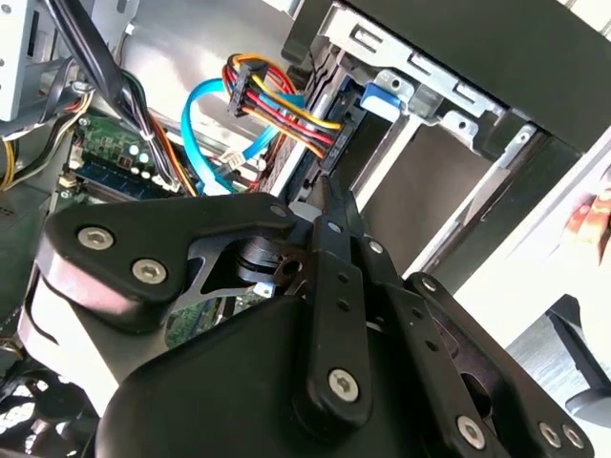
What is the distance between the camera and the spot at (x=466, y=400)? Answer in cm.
7.4 cm.
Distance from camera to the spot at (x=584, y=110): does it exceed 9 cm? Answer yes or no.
Yes
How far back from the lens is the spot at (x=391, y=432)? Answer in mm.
Around 68 mm.
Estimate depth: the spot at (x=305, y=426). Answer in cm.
I'd say 6.2 cm.
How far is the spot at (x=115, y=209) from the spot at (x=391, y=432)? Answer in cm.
7.1 cm or so.
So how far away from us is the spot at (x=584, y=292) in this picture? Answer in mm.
It's roughly 386 mm from the lens.
